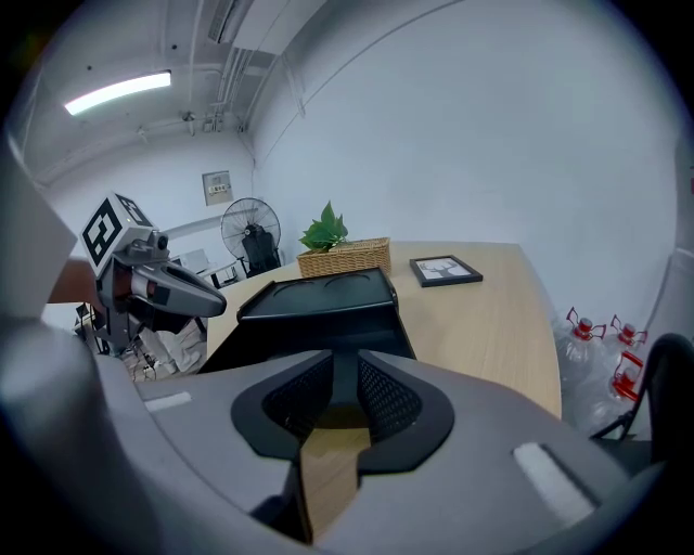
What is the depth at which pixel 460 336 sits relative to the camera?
20.2 centimetres

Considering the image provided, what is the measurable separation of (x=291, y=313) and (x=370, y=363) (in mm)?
162

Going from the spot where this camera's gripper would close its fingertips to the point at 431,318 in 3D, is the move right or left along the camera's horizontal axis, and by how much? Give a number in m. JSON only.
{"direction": "right", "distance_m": 0.147}

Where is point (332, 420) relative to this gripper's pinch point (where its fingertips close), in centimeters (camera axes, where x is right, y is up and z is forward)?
(-1.0, -9.4, 2.5)

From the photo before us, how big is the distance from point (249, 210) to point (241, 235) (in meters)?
0.42

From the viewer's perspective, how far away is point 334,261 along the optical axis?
1.635ft

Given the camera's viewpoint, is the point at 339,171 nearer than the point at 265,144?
Yes

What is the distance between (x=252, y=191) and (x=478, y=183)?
3197 mm

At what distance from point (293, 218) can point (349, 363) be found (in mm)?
1954

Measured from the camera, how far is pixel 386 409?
0.223ft

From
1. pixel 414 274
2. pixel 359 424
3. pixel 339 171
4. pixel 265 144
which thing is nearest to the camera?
pixel 359 424

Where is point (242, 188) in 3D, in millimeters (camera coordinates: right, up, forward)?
(-1868, 1491, 2381)

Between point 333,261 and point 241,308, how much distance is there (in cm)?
30.9

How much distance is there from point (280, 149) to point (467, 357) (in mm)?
2377

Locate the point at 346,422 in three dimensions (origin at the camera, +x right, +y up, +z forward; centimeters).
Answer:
(-0.3, -14.3, 12.5)

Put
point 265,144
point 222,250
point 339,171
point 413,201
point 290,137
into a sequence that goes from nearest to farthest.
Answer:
point 413,201 → point 339,171 → point 290,137 → point 265,144 → point 222,250

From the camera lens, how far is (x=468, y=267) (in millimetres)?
391

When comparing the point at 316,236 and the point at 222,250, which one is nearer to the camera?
the point at 316,236

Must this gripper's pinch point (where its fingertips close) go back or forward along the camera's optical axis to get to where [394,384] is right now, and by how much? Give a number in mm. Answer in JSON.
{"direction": "back", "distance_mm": 40}

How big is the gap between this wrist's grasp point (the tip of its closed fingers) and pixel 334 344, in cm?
13.1

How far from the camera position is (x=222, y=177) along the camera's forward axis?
212.8 centimetres

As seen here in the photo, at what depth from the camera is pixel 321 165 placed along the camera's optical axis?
123.7 centimetres

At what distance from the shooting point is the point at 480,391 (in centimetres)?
4.5

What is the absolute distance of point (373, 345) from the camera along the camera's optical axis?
218 millimetres

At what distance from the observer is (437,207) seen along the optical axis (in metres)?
0.75

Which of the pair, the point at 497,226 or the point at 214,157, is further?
the point at 214,157

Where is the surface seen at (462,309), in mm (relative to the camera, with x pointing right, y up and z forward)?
(204, -65, 257)
